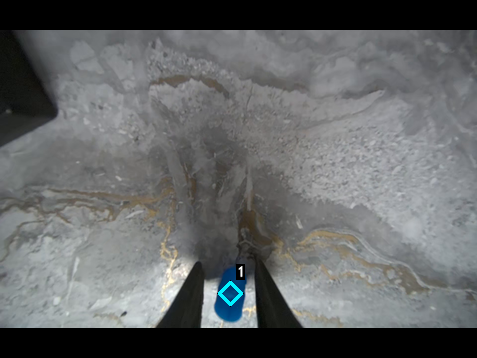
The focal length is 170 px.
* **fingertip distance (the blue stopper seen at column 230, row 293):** 1 cm
